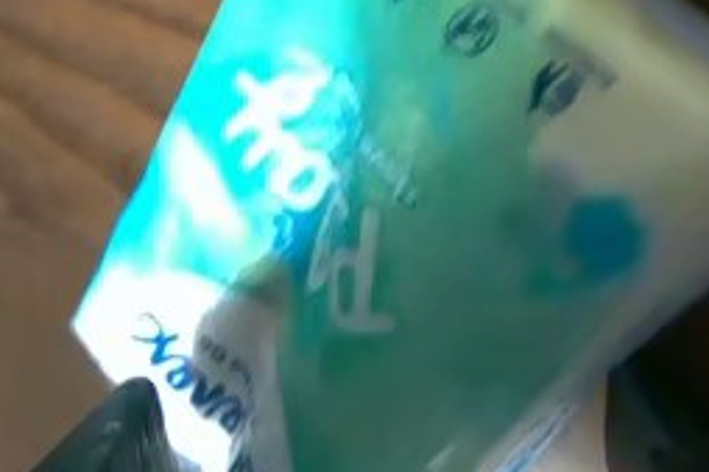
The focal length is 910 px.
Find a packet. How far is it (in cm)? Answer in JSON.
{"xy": [478, 152], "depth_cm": 7.0}
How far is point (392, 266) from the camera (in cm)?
7.6
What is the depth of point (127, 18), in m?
0.141
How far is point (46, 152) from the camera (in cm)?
15.8
